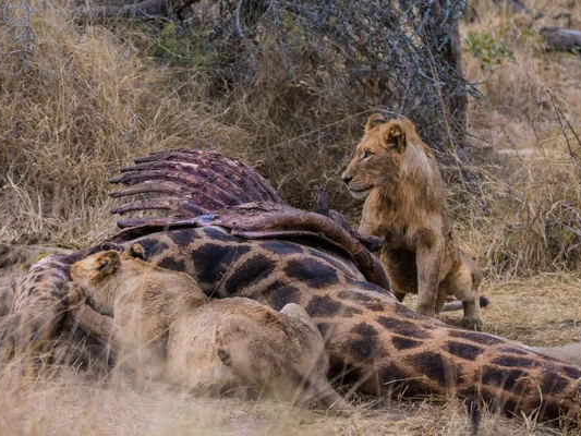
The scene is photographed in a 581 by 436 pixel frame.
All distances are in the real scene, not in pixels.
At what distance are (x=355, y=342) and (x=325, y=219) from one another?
1.64 metres

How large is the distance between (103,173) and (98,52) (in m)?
1.55

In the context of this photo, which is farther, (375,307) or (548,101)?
(548,101)

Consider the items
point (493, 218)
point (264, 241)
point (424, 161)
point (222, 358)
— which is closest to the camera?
point (222, 358)

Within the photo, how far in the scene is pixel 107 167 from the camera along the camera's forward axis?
16.0 m

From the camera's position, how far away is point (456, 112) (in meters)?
18.4

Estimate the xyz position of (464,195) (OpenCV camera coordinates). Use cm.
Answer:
(142, -18, 1696)

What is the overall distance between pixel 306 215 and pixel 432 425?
90.3 inches

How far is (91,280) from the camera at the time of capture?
8683 millimetres

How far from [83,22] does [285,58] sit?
80.3 inches

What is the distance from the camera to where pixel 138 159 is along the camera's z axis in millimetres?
11128

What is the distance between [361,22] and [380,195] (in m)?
4.92

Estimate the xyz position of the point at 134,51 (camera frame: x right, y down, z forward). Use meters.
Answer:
(-1.34, -1.43, 17.98)

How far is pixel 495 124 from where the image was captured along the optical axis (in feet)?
73.8

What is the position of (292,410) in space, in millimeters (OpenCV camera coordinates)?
(8, 693, 7512)

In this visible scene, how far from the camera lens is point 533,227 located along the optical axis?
15.1m

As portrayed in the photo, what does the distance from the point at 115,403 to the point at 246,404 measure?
0.54 meters

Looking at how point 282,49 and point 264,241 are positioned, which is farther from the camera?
point 282,49

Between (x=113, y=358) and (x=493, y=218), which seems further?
(x=493, y=218)

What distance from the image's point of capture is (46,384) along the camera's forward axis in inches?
292

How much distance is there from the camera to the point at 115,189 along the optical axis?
16.0 meters

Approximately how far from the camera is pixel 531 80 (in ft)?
79.8

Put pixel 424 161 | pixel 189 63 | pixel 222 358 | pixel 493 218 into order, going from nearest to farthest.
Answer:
1. pixel 222 358
2. pixel 424 161
3. pixel 493 218
4. pixel 189 63
